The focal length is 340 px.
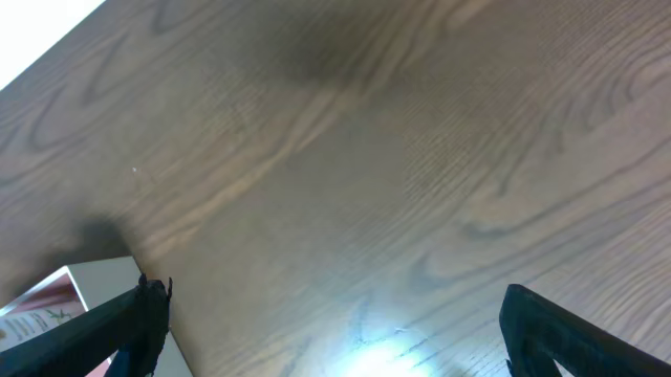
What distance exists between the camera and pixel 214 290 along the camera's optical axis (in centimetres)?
40.4

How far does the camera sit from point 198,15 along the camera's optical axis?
443 millimetres

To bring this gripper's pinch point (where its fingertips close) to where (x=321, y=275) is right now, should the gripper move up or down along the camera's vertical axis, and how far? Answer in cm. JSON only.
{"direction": "down", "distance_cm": 6.6}

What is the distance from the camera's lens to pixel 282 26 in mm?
421

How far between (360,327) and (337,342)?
3.1 cm

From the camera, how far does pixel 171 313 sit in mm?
410

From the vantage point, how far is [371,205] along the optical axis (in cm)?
38.2

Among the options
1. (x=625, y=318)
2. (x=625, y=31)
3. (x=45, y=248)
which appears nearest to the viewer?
(x=625, y=318)

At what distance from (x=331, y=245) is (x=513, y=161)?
216mm

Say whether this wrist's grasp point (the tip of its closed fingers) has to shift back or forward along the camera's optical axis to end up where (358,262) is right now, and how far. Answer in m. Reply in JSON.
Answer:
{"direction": "forward", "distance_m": 0.284}

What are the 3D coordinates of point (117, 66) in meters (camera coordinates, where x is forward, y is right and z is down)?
(0.456, -0.290, -0.164)

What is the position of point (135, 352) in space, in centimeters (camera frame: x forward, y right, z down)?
(8.4, -4.9, 4.1)

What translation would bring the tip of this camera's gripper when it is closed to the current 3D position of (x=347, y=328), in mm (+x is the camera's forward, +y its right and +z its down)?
(279, 17, 121)

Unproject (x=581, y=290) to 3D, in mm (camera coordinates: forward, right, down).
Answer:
(339, 251, 105)

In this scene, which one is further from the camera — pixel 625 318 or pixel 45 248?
pixel 45 248

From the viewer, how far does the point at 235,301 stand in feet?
1.306

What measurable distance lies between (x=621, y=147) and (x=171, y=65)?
0.530m

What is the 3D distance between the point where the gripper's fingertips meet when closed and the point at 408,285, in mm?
294

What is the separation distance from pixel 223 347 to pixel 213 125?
0.877 feet

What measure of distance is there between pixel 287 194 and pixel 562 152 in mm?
301

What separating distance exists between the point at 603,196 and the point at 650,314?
120 millimetres

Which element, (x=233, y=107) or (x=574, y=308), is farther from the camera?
(x=233, y=107)

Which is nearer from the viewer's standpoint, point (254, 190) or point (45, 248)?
point (254, 190)

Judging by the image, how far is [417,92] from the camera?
15.18 inches

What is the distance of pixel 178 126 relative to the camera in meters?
0.432

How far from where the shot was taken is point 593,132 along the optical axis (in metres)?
0.351

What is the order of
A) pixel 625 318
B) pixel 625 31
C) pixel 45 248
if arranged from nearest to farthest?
pixel 625 318 < pixel 625 31 < pixel 45 248
